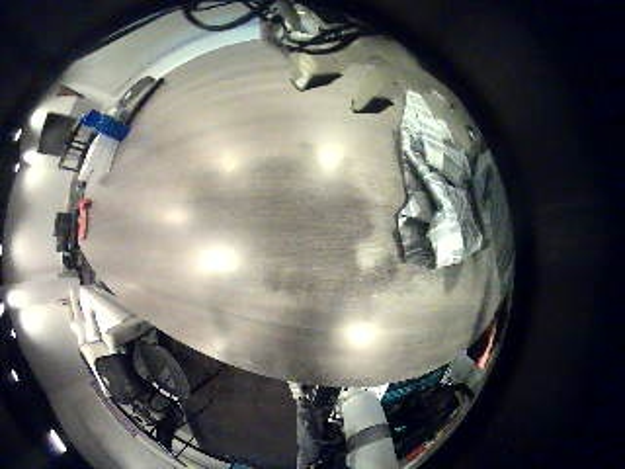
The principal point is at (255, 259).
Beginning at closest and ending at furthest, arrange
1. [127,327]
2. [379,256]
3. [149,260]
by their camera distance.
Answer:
[379,256], [149,260], [127,327]

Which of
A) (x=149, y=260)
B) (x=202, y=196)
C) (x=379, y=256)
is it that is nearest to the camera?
(x=379, y=256)

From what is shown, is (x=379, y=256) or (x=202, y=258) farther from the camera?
(x=202, y=258)

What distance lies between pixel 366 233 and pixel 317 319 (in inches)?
4.96

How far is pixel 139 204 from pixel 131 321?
1273 mm

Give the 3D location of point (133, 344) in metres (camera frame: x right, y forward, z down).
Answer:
(-0.909, 0.793, 0.641)

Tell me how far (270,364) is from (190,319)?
0.151m

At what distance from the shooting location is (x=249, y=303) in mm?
198

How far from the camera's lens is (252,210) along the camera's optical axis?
0.191 metres

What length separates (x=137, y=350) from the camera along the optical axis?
81.0 centimetres

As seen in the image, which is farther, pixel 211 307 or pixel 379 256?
pixel 211 307

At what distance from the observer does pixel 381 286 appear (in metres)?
0.148

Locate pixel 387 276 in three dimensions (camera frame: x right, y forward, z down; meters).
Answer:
(0.171, 0.145, 0.021)

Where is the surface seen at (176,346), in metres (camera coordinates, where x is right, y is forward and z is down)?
(-0.827, 1.298, 0.926)

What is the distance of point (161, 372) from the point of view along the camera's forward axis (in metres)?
0.781

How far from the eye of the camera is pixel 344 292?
0.163 metres

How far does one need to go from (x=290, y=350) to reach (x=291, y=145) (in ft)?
0.963

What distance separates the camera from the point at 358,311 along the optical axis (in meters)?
0.158

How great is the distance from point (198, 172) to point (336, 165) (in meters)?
0.214

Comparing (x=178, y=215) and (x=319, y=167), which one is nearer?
(x=319, y=167)

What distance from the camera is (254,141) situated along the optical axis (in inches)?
7.32

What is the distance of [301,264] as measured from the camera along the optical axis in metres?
0.177

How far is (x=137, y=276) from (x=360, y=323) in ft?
1.367
